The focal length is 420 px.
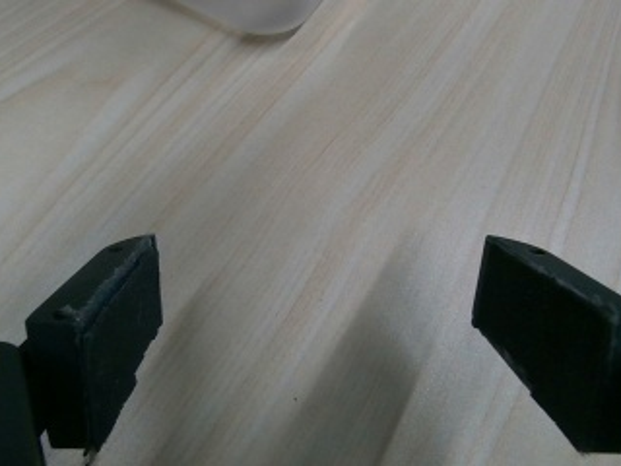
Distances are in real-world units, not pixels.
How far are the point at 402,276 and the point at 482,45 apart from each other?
0.116 metres

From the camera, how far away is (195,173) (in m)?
0.134

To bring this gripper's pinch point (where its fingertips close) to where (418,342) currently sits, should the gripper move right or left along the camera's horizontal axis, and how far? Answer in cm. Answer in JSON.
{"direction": "right", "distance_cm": 2.9}

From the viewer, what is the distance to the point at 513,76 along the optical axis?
178mm

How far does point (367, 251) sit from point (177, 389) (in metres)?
0.068

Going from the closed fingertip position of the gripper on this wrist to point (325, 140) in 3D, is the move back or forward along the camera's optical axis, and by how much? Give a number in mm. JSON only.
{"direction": "forward", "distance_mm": 35}

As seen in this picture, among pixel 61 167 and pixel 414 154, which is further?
pixel 414 154

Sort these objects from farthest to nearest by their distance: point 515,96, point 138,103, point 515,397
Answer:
point 515,96 > point 138,103 > point 515,397

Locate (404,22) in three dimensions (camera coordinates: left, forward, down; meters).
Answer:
(-0.040, 0.182, -0.090)

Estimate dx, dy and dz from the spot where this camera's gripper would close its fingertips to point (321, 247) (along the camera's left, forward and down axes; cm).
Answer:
(-0.1, 1.7, -0.3)

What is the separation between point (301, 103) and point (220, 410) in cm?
10.6

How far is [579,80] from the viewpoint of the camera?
0.602 ft

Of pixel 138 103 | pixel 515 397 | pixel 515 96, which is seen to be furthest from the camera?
pixel 515 96

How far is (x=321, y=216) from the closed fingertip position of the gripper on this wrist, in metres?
0.025

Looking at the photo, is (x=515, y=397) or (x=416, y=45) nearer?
(x=515, y=397)

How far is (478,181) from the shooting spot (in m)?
0.152

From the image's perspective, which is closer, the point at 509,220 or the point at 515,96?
the point at 509,220

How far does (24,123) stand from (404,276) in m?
0.132

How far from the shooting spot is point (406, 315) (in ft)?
0.415

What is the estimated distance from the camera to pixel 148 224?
12.5 cm

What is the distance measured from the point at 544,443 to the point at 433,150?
0.316 ft

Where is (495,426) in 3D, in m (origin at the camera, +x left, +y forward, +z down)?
(-0.050, 0.117, 0.052)

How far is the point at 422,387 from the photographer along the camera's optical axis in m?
0.118

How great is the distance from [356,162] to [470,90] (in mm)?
62

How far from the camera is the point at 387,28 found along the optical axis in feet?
0.587

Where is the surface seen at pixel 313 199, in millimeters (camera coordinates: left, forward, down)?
(-1, 138, -11)

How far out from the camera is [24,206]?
120 mm
